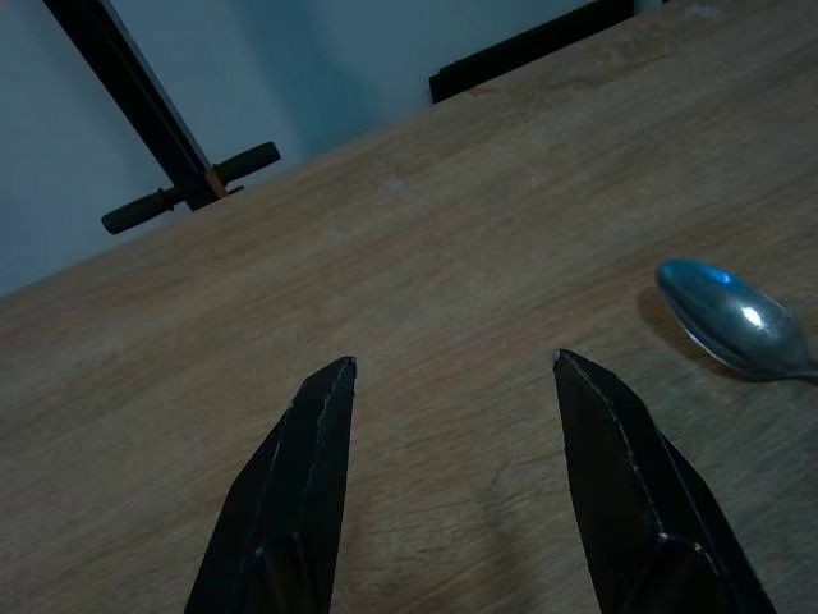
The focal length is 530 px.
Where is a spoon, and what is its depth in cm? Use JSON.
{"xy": [734, 320], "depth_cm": 20.9}
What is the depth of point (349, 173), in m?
0.385
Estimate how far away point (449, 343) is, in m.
0.258
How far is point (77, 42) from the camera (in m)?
0.661
